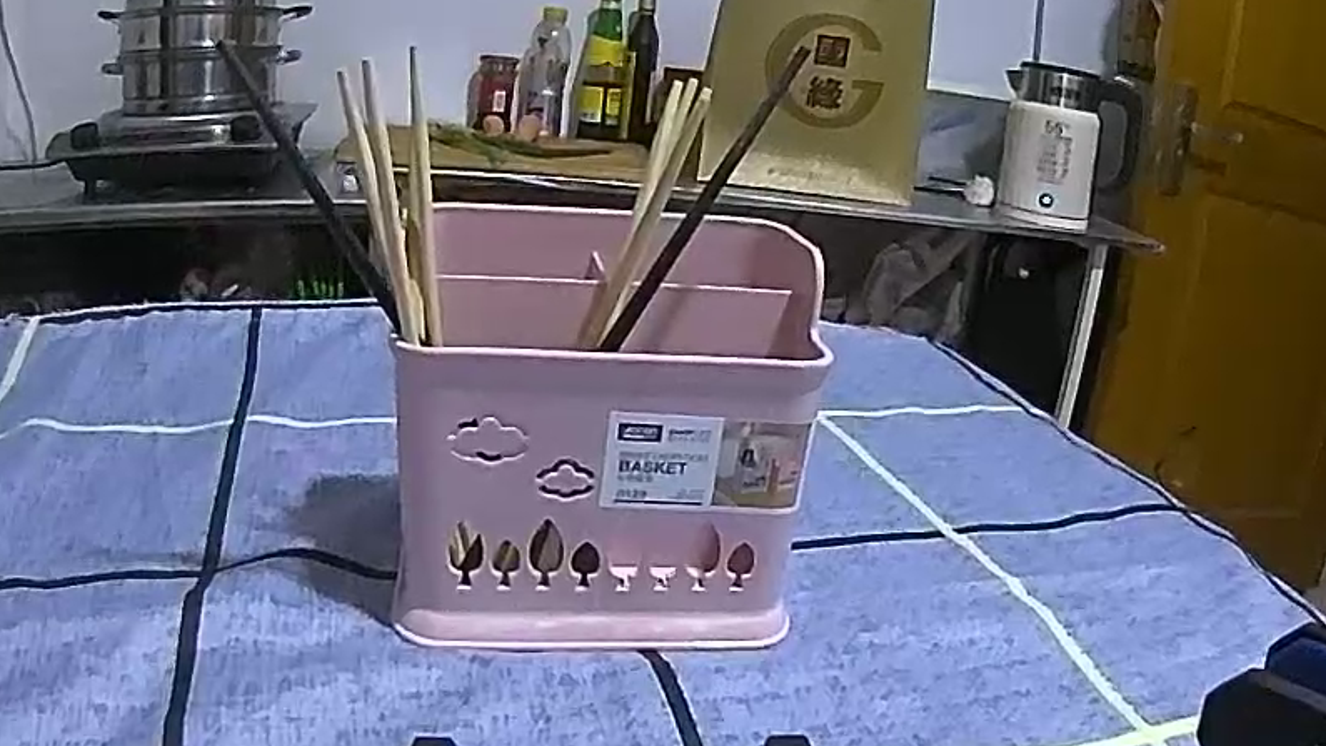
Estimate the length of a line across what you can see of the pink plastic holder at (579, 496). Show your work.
Actual size ≈ 13.9 cm
Opposite edges: (397, 427), (813, 427)
Size in the image = 813 - 397 = 416 px
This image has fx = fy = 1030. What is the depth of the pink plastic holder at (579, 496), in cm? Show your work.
Depth = focal length · actual size / size in the image = 1030 · 13.9 / 416 = 34.4 cm
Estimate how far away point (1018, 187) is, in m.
1.367
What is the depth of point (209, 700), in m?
0.308
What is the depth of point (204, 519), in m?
0.418
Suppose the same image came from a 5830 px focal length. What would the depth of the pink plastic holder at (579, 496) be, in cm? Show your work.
Depth = focal length · actual size / size in the image = 5830 · 13.9 / 416 = 194.8 cm
